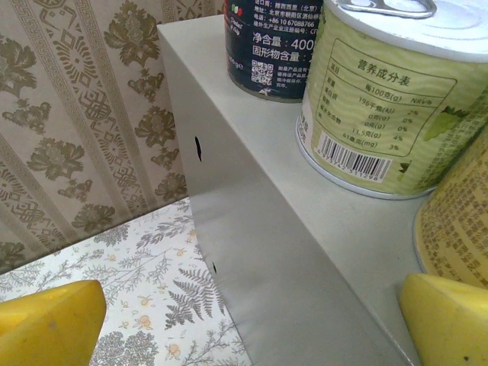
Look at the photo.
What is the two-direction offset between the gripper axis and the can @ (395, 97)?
right 4.3 cm / up 5.6 cm

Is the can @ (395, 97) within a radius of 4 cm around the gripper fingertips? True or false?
false

